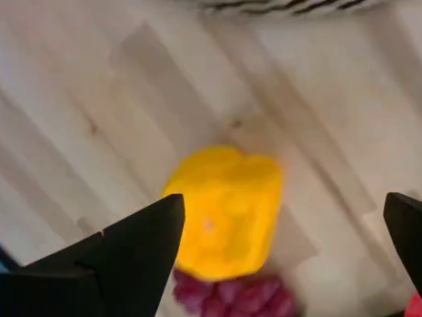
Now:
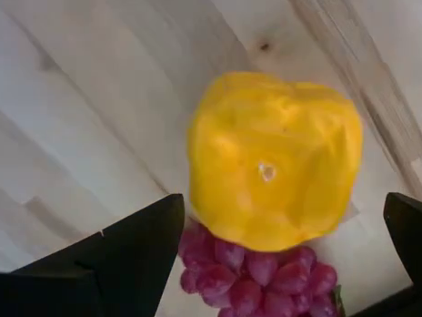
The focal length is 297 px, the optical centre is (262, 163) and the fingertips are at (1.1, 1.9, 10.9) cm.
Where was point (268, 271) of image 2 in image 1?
[233, 293]
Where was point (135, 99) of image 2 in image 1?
[148, 154]
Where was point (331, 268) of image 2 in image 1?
[292, 295]
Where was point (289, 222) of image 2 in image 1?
[223, 260]
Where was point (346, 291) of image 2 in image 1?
out of view
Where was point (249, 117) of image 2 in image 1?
[201, 188]
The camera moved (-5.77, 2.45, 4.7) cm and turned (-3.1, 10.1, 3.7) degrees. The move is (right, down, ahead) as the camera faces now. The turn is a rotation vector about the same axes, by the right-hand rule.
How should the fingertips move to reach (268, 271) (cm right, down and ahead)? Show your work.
In image 1: (233, 293)
Lens distortion: small
With the camera's turn undone = (233, 293) rotated by (3.1, -10.1, -3.7) degrees = (188, 281)
Disparity in x = 188 - 268 = -80 px
Pixels from centre = 188 - 262 = -74 px
Depth = (focal length × move right - pixels from centre × move ahead) / disparity = (297 × (-5.77) - (-74) × 4.7) / (-80) = (-1713.69 - (-347.8)) / (-80) = -1365.89 / (-80) = 17.1 cm
Right of the camera = (x - centre x) × depth / focal length = (268 - 262) × 17.1 / 297 = 0.3 cm
Down from the camera = (y - centre y) × depth / focal length = (271 - 163) × 17.1 / 297 = 6.2 cm
From the fingertips = (right, down, depth) - fingertips = (0.3, 6.2, 17.1) - (1.1, 1.9, 10.9) = (-0.8, 4.3, 6.2) cm
Is that point where the fingertips would close? no
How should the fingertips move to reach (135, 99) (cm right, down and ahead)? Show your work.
In image 1: (148, 154)
Lens distortion: small
With the camera's turn undone = (148, 154) rotated by (3.1, -10.1, -3.7) degrees = (82, 146)
Disparity in x = 82 - 135 = -53 px
Pixels from centre = 82 - 262 = -180 px
Depth = (focal length × move right - pixels from centre × move ahead) / disparity = (297 × (-5.77) - (-180) × 4.7) / (-53) = (-1713.69 - (-846)) / (-53) = -867.69 / (-53) = 16.4 cm
Right of the camera = (x - centre x) × depth / focal length = (135 - 262) × 16.4 / 297 = -7.0 cm
Down from the camera = (y - centre y) × depth / focal length = (99 - 163) × 16.4 / 297 = -3.5 cm
From the fingertips = (right, down, depth) - fingertips = (-7.0, -3.5, 16.4) - (1.1, 1.9, 10.9) = (-8.1, -5.4, 5.5) cm
Is that point where the fingertips would close? no
